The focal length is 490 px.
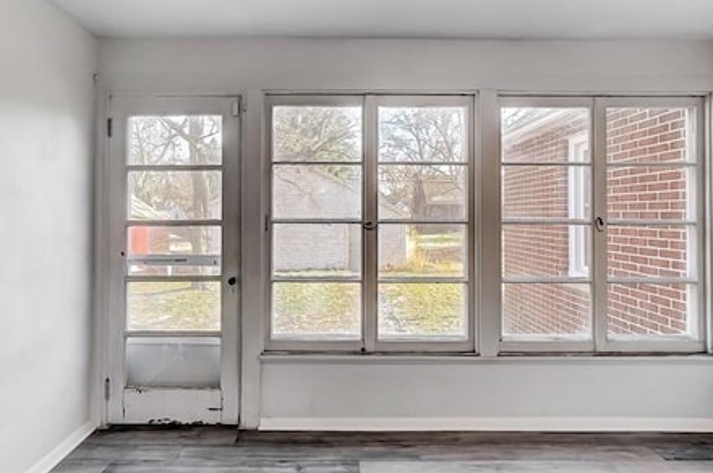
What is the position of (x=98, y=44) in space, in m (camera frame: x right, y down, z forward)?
(-1.65, -1.23, 3.03)

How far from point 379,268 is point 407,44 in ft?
4.71

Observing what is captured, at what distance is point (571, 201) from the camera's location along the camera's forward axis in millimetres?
3237

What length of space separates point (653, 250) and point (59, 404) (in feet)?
12.2

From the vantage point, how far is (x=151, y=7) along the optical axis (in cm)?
257

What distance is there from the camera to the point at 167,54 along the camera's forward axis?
3.05 metres

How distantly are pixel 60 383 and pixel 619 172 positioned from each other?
3616mm

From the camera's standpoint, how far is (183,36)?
3.01 metres

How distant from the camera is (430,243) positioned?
3.21 m

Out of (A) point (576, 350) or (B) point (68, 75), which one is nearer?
(B) point (68, 75)

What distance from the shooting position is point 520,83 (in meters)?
3.12

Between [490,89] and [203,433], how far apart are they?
2792 mm

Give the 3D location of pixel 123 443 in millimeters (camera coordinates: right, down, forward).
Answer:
(-1376, 1215, 2933)

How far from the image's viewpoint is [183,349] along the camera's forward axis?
3.18 m

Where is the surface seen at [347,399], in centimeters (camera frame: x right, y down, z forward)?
(-6, 102, 316)

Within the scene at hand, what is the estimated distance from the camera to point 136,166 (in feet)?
10.2

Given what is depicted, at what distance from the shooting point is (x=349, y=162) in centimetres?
316

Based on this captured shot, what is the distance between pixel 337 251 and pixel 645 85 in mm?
2221

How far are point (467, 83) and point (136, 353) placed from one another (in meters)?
2.73
